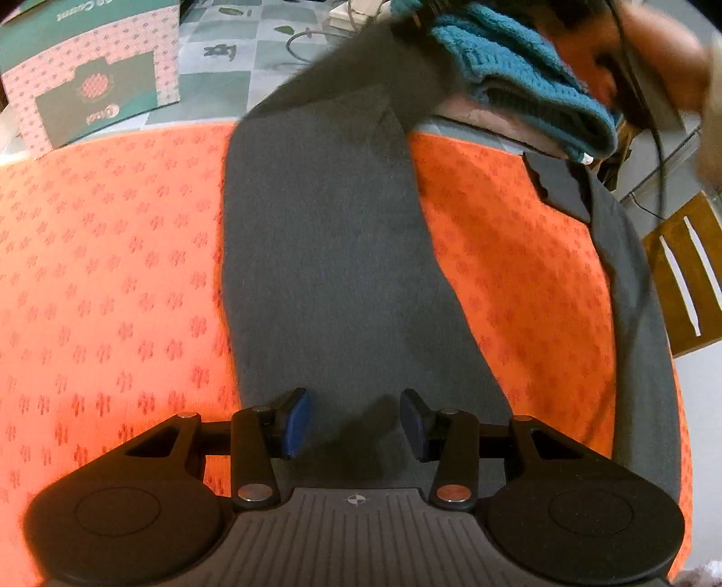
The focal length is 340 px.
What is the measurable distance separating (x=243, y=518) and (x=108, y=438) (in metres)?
0.14

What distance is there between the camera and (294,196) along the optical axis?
0.692 ft

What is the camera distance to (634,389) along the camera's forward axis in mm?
231

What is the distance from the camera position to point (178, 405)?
0.15m

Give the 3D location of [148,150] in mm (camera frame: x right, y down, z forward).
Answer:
(-166, -128, 209)

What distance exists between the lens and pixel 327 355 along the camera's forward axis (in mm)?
178

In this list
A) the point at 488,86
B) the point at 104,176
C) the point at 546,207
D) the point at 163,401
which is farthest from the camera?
the point at 546,207

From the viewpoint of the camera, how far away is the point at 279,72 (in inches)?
11.65

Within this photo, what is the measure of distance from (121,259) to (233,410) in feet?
0.39

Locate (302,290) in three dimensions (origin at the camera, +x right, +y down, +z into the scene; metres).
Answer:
(-0.031, -0.012, 0.189)

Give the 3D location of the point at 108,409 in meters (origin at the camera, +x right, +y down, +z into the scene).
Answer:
(-0.131, 0.052, 0.138)

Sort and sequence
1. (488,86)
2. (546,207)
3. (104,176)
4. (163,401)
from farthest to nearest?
(546,207) > (488,86) > (104,176) > (163,401)

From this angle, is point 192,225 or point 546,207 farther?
point 546,207

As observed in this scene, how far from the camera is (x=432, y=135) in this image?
305 millimetres

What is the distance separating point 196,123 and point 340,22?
1.162 ft

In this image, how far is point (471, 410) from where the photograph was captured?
0.17 meters

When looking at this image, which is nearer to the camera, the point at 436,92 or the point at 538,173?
the point at 436,92

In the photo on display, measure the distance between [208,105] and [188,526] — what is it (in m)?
0.32

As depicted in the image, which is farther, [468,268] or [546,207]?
[546,207]

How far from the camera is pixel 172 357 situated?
16.0 cm

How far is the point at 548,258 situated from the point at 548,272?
0.056 ft

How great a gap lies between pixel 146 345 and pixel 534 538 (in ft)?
0.61

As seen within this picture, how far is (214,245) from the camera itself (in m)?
0.19
